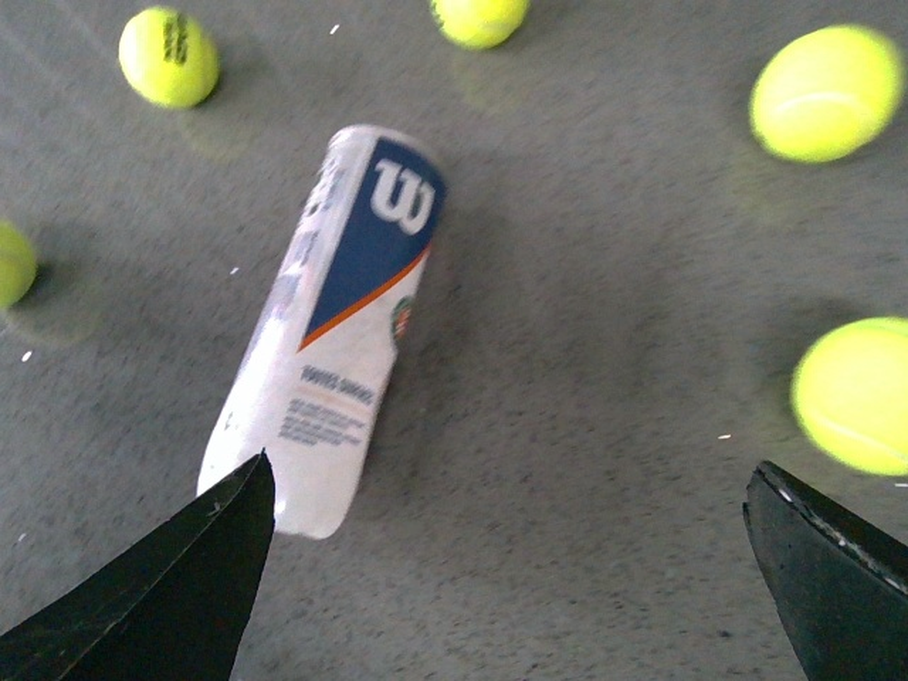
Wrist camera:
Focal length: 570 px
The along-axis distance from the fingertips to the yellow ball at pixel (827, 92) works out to 0.232 metres.
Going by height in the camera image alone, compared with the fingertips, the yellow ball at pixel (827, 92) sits higher.
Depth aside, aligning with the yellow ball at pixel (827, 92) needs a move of 0.178 metres right and 0.040 metres up.
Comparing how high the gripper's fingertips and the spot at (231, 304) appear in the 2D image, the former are lower.
